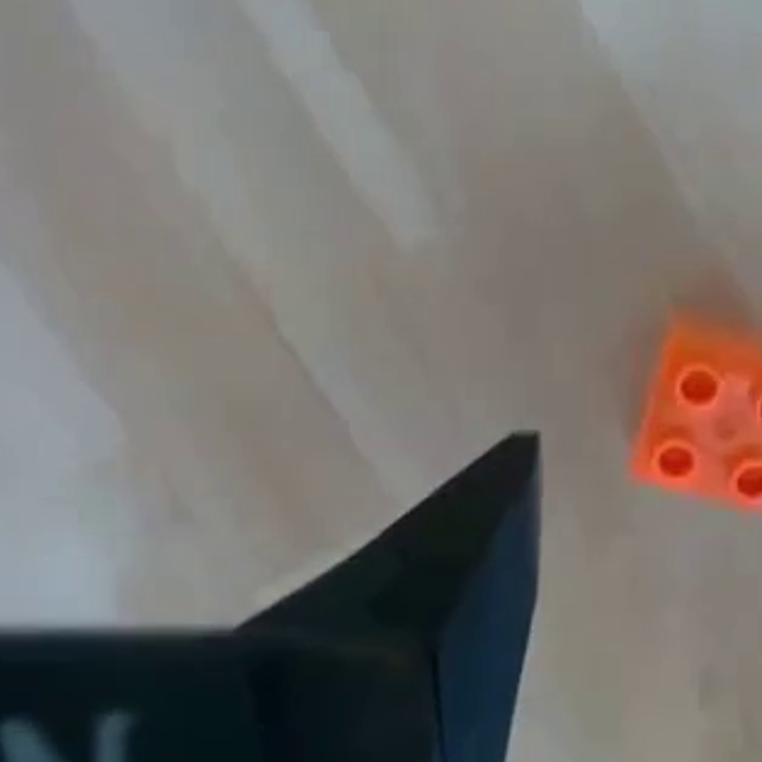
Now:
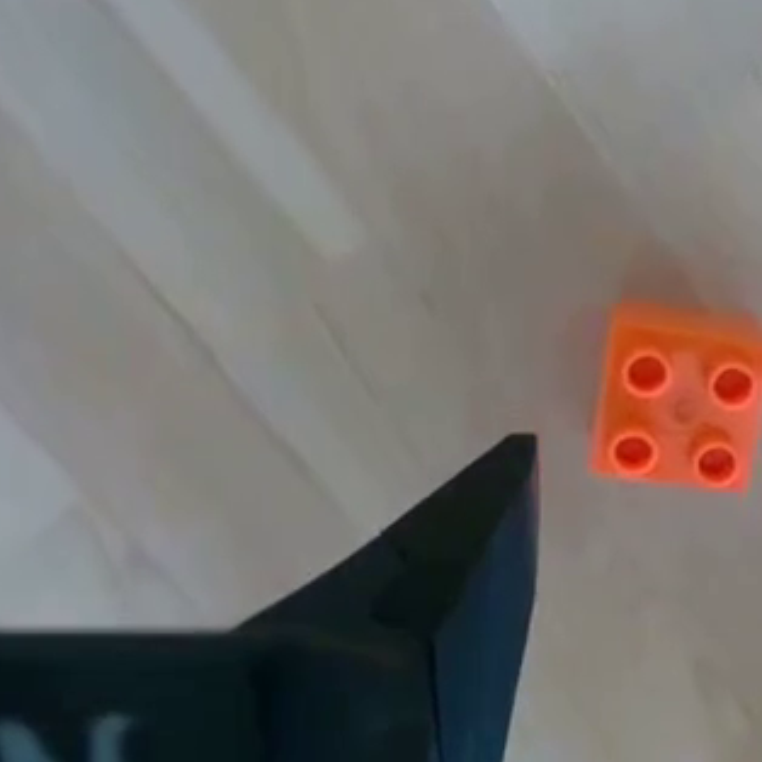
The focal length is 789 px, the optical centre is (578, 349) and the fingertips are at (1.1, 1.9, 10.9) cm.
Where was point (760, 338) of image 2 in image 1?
out of view
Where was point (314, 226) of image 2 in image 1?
[389, 213]
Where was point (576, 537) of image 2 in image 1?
[605, 540]
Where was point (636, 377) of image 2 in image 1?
[687, 391]
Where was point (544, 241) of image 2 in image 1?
[610, 250]
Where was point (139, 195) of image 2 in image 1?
[228, 164]
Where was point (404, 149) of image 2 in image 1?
[485, 146]
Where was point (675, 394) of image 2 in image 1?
[723, 411]
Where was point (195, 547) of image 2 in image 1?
[237, 507]
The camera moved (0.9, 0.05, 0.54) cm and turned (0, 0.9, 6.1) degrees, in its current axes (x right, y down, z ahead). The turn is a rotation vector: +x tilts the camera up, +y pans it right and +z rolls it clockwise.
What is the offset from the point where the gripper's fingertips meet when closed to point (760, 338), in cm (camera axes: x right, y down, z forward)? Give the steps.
In image 1: out of view, so can't triangulate
Depth: about 16.3 cm
Right of the camera = (x - centre x) * depth / focal length = (760 - 578) * 16.3 / 789 = 3.8 cm
Down from the camera = (y - centre y) * depth / focal length = (338 - 349) * 16.3 / 789 = -0.2 cm
Offset = (right, down, depth) - fingertips = (3.8, -0.2, 16.3) - (1.1, 1.9, 10.9) = (2.7, -2.1, 5.4) cm
Would the fingertips close on that exact spot? no
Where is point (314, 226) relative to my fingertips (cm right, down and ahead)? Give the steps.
In image 1: (389, 213)
Lens distortion: small
Without the rotation = (389, 213) rotated by (0, -0.9, -6.1) degrees = (362, 234)
Disparity in x = 362 - 314 = 48 px
Pixels from centre = 362 - 578 = -216 px
Depth = (focal length * move right - pixels from centre * move ahead) / disparity = (789 * 0.9 - (-216) * 0.54) / 48 = (710.1 - (-116.64)) / 48 = 826.74 / 48 = 17.2 cm
Right of the camera = (x - centre x) * depth / focal length = (314 - 578) * 17.2 / 789 = -5.8 cm
Down from the camera = (y - centre y) * depth / focal length = (226 - 349) * 17.2 / 789 = -2.7 cm
Offset = (right, down, depth) - fingertips = (-5.8, -2.7, 17.2) - (1.1, 1.9, 10.9) = (-6.9, -4.6, 6.3) cm
Would the fingertips close on that exact spot? no
